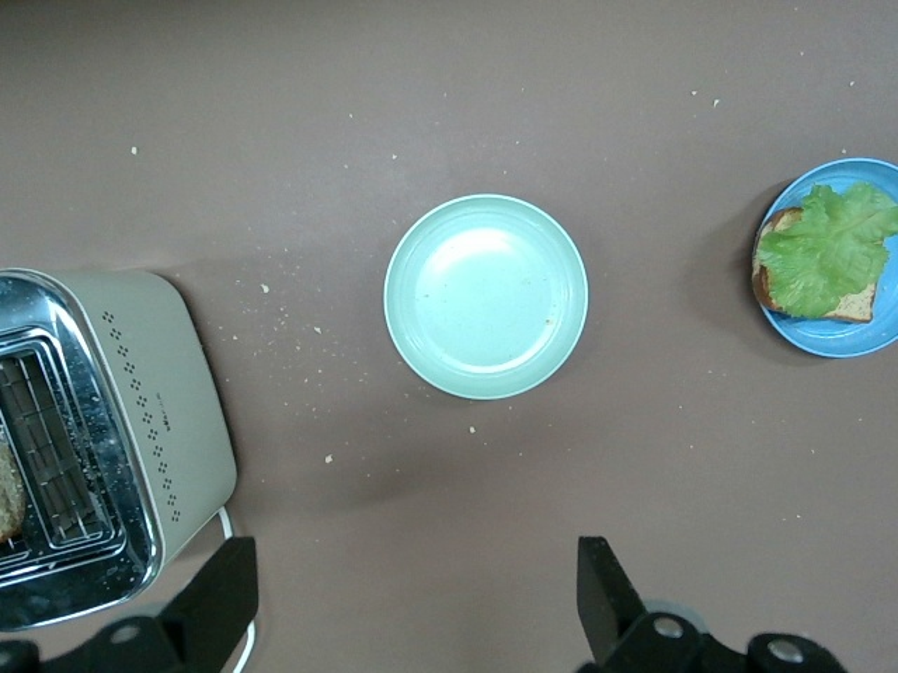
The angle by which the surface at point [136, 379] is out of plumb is 1 deg.
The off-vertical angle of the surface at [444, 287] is 89 deg.
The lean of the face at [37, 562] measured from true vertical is 86 deg.
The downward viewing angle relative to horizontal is 83 deg.
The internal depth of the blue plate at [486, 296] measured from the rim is 0.6 inches.
